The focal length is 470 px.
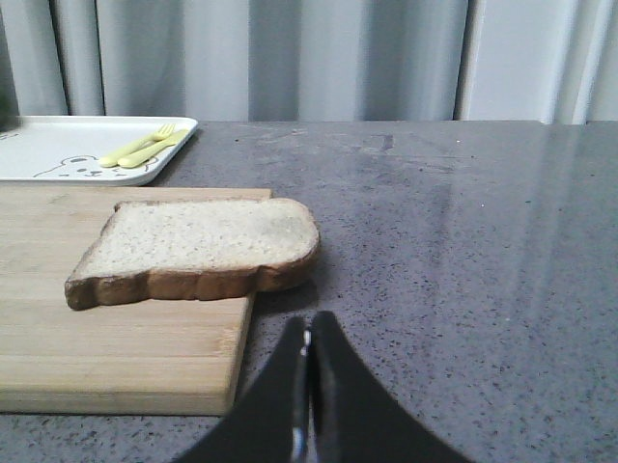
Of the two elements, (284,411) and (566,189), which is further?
(566,189)

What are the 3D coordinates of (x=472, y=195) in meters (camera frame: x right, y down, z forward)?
(0.158, -0.024, 0.453)

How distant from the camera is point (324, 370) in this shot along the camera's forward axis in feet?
0.28

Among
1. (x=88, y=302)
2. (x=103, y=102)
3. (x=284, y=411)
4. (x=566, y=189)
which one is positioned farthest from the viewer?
(x=103, y=102)

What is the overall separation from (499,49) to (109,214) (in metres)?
0.59

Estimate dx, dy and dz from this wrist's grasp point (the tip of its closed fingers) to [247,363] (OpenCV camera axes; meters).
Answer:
(-0.032, 0.040, 0.123)

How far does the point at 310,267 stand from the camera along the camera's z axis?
282 mm

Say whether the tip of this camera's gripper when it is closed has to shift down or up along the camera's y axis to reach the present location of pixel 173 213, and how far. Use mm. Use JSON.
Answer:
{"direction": "up", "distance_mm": 37}

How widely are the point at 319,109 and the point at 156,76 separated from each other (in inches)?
10.24

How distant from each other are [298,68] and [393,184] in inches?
14.18

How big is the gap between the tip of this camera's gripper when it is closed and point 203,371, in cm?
11.2

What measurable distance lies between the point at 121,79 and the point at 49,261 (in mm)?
495

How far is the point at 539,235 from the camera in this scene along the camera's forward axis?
37.5cm

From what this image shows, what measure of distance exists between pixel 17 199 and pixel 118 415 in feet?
0.86

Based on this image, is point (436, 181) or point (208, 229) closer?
point (208, 229)

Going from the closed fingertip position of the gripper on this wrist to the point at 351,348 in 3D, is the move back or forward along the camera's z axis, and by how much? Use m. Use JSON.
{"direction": "back", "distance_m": 0.021}

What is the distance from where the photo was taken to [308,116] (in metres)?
0.78

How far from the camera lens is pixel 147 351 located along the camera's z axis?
223 millimetres

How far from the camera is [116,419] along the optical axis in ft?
0.68

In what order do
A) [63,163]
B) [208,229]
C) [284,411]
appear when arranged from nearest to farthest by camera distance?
1. [284,411]
2. [208,229]
3. [63,163]

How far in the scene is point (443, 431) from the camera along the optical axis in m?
0.20

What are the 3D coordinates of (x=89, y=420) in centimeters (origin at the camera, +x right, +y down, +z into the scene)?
(-9.3, 8.6, 20.6)

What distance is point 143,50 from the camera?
72.0 cm

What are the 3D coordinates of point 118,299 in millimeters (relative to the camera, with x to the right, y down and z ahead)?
(-100, 42, 254)

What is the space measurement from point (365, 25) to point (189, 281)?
0.56 metres

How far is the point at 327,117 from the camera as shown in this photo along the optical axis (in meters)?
0.77

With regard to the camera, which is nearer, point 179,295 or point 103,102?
point 179,295
